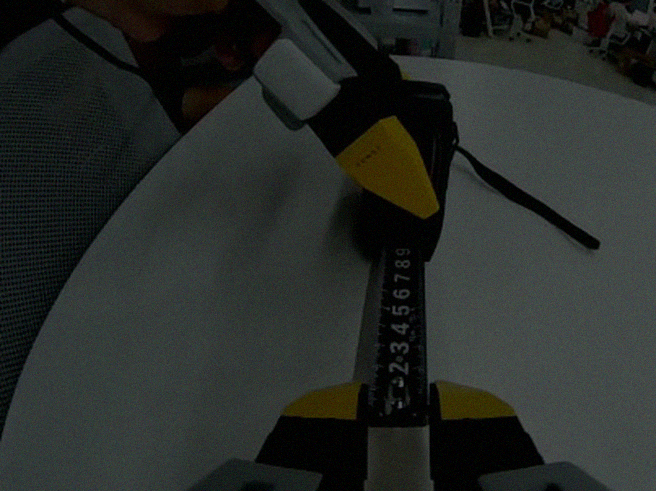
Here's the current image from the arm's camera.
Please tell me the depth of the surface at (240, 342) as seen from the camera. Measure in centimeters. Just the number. 17.2
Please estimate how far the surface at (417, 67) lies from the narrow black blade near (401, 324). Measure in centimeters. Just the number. 41.2
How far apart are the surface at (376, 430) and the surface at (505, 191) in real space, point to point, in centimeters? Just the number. 19.1
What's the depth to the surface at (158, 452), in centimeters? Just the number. 13.1
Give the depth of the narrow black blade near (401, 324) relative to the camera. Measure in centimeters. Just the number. 13.8
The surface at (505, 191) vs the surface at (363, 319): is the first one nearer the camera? nope
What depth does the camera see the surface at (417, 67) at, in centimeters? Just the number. 42.4
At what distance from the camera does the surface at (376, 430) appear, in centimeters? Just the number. 13.5
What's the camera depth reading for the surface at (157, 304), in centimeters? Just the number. 19.2
